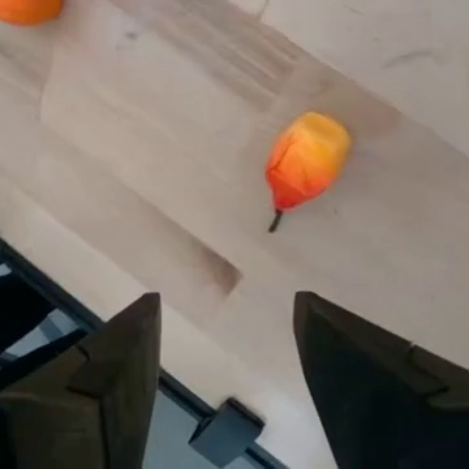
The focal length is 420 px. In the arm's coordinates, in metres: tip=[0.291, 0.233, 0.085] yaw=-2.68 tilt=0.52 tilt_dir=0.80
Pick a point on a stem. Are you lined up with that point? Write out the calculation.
Stem: at (276, 220)
Spot straight below the gripper: (293, 214)
Error right in the picture ~ -0.009 m
Error up in the picture ~ -0.012 m
Picture right, in the arm's axes = (cos(yaw), sin(yaw)) = (cos(-2.68), sin(-2.68)) = (-0.895, -0.445)
Picture up, in the arm's axes = (-sin(yaw), cos(yaw)) = (0.445, -0.895)
Move = error right * picture right + error up * picture up = -0.009 * (-0.895, -0.445) + (-0.012) * (0.445, -0.895) = (0.003, 0.015) m
Target = tip + move = (0.291, 0.233) + (0.003, 0.015) = (0.294, 0.248) m
Distance to move = sqrt(0.003**2 + 0.015**2) = 0.015 m
Lined up (within 0.02 m)? 0.015 < 0.02, so yes
